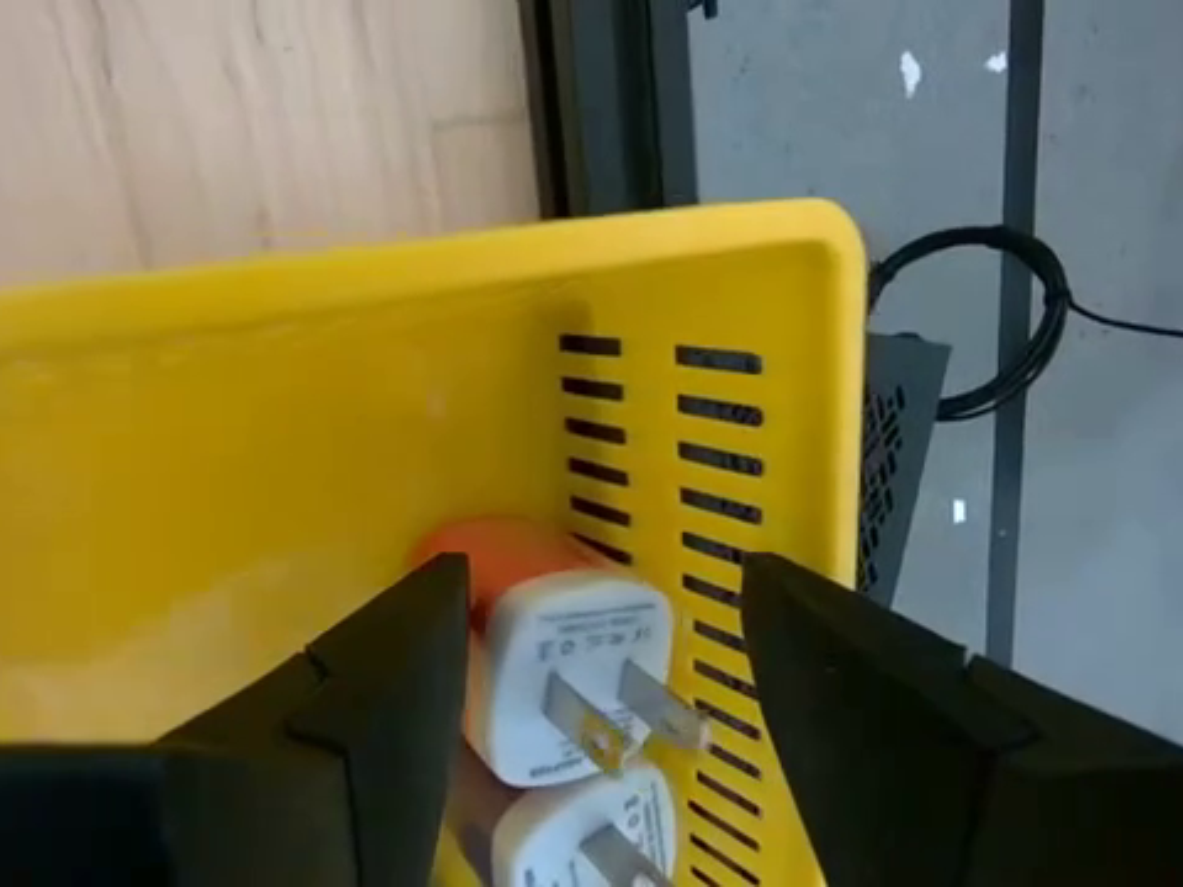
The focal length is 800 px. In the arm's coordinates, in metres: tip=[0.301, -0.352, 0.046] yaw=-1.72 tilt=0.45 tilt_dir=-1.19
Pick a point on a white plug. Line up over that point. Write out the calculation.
White plug: pixel (563, 666)
Spot straight below the gripper: (588, 573)
Offset right in the image ≈ -0.004 m
Offset up in the image ≈ -0.013 m
Image right, in the arm's axes = (cos(yaw), sin(yaw)) = (cos(-1.72), sin(-1.72)) = (-0.149, -0.989)
Image up, in the arm's axes = (-sin(yaw), cos(yaw)) = (0.989, -0.149)
Move = offset right × image right + offset up × image up = -0.004 × (-0.149, -0.989) + (-0.013) × (0.989, -0.149) = (-0.012, 0.006) m
Goal = tip + move = (0.301, -0.352) + (-0.012, 0.006) = (0.289, -0.346) m
Length of the move = √((-0.012)² + 0.006²) = 0.013 m
Lined up before the move (within 0.02 m)? 0.013 < 0.02, so yes
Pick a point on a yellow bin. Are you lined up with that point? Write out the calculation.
Yellow bin: pixel (230, 469)
Spot straight below the gripper: (588, 573)
Offset right in the image ≈ -0.045 m
Offset up in the image ≈ 0.013 m
Image right, in the arm's axes = (cos(yaw), sin(yaw)) = (cos(-1.72), sin(-1.72)) = (-0.149, -0.989)
Image up, in the arm's axes = (-sin(yaw), cos(yaw)) = (0.989, -0.149)
Move = offset right × image right + offset up × image up = -0.045 × (-0.149, -0.989) + 0.013 × (0.989, -0.149) = (0.020, 0.043) m
Goal = tip + move = (0.301, -0.352) + (0.020, 0.043) = (0.321, -0.309) m
Length of the move = √(0.020² + 0.043²) = 0.047 m
Lined up (within 0.02 m)? 0.047 ≥ 0.02, so no
